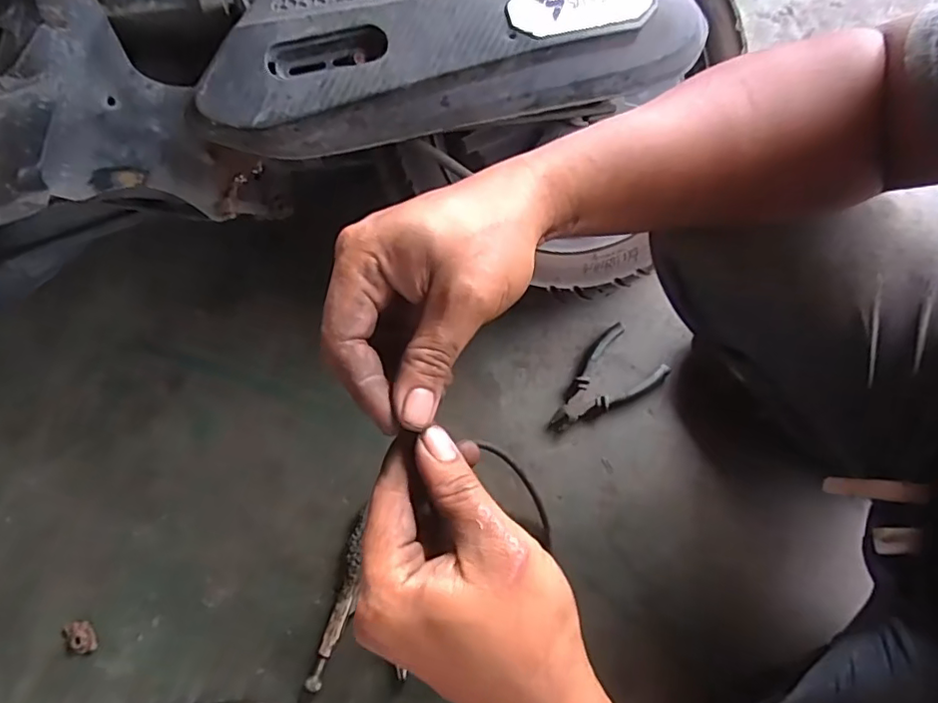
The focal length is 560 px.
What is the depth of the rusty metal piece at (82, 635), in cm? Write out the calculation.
Opposite edges: (62, 637), (97, 637)
True span parallel to the image plane ≈ 4.1 cm
Span in the image = 97 − 62 = 35 px
Distance from the camera = focal length × true span ÷ span in the image = 560 × 4.1 ÷ 35 = 65.6 cm
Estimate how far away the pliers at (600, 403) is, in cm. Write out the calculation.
Opposite edges: (547, 429), (671, 369)
True span parallel to the image plane ≈ 17.4 cm
Span in the image = √((671 − 547)² + (429 − 369)²) = 138 px
Distance from the camera = focal length × true span ÷ span in the image = 560 × 17.4 ÷ 138 = 70.6 cm
